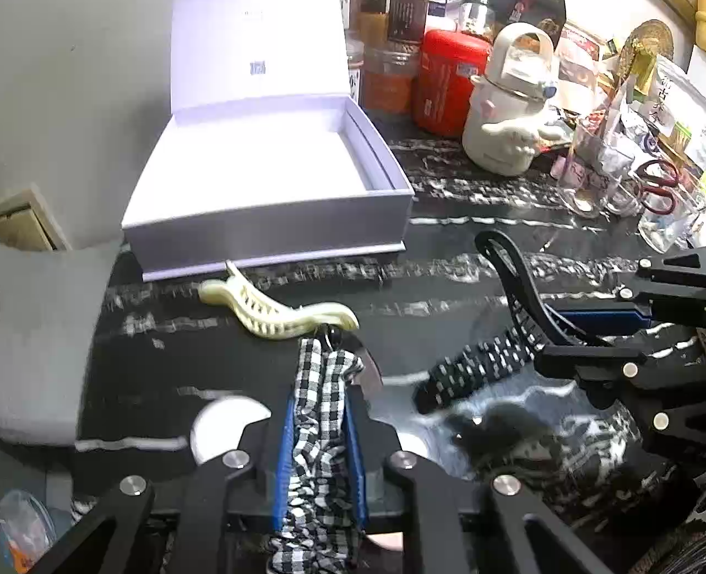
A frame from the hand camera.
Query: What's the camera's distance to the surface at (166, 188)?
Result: Roughly 30.1 centimeters from the viewpoint.
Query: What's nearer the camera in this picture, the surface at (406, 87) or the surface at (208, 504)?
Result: It's the surface at (208, 504).
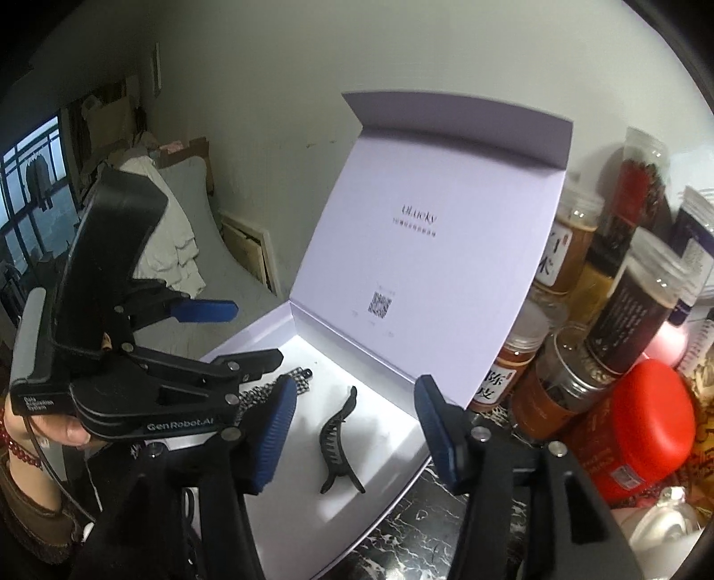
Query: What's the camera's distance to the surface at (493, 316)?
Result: Roughly 19.5 centimeters from the viewpoint.
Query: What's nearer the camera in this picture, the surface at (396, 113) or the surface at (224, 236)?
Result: It's the surface at (396, 113).
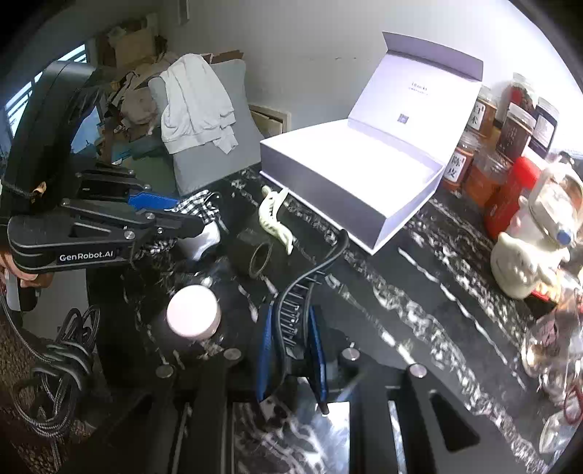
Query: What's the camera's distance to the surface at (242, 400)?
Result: Roughly 6.2 centimeters from the viewpoint.
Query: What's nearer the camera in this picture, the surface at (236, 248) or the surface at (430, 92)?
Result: It's the surface at (236, 248).
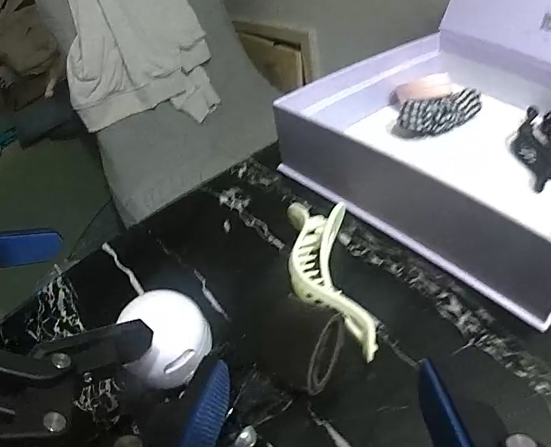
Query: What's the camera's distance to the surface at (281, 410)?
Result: Roughly 18.5 centimeters from the viewpoint.
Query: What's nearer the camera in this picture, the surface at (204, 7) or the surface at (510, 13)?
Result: It's the surface at (510, 13).
